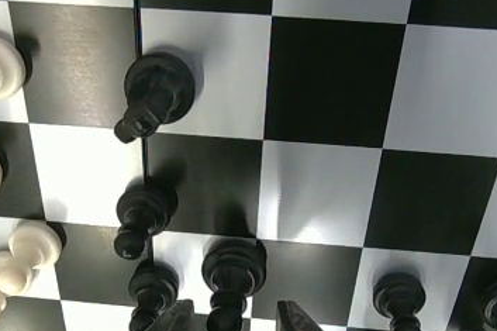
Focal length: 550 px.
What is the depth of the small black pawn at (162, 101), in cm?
13.3
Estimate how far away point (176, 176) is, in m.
0.156
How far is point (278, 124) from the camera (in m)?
0.145
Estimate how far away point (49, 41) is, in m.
0.138
